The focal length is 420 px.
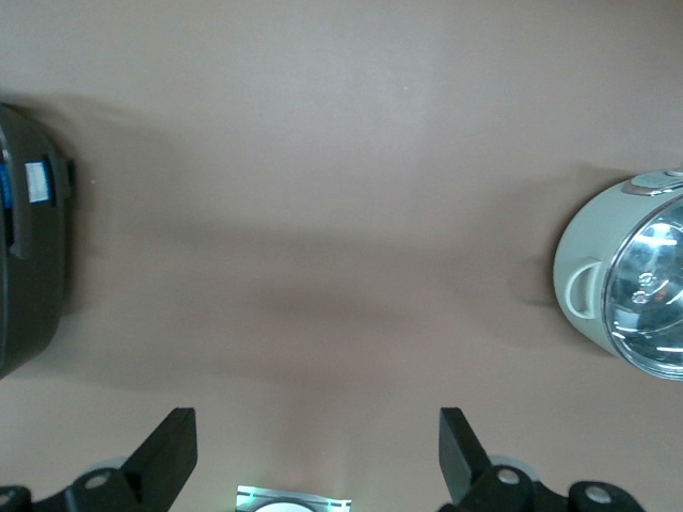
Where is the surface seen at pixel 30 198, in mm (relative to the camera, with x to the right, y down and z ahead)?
(-352, -69, 458)

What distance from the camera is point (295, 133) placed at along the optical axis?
54.8cm

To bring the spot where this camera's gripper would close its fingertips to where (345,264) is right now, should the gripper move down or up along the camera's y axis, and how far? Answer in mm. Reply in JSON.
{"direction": "up", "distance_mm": 57}

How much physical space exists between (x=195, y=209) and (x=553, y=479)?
726 mm

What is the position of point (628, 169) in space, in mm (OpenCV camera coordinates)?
(389, -126, 563)

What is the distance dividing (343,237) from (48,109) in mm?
422

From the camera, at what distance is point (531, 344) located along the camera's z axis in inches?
24.83

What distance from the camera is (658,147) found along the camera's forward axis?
55.6 centimetres

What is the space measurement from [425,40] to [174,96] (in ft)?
1.08

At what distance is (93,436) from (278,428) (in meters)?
0.30

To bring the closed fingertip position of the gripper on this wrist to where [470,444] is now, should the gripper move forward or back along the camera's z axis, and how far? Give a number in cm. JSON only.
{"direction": "back", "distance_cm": 4.3}

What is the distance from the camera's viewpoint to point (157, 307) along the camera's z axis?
0.61m

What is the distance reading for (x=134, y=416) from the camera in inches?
25.89

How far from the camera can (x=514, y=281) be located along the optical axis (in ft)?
1.98

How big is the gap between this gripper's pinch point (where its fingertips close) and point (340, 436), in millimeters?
554

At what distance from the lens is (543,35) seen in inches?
20.46

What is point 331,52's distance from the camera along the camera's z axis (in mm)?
523

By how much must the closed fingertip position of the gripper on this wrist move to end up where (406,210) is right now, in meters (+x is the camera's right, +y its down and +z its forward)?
(0.095, -0.132, 0.411)

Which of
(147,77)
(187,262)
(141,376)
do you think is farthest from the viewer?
(141,376)

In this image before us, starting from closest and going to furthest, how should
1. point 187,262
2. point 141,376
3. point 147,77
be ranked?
point 147,77
point 187,262
point 141,376

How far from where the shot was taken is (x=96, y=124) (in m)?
0.54

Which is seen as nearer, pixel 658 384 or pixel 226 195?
pixel 226 195

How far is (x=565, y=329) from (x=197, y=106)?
2.019 feet

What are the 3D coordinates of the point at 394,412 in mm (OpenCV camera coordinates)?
(79, 242, 659)

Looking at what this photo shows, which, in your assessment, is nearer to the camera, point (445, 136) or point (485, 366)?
point (445, 136)

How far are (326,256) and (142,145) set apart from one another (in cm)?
28.8
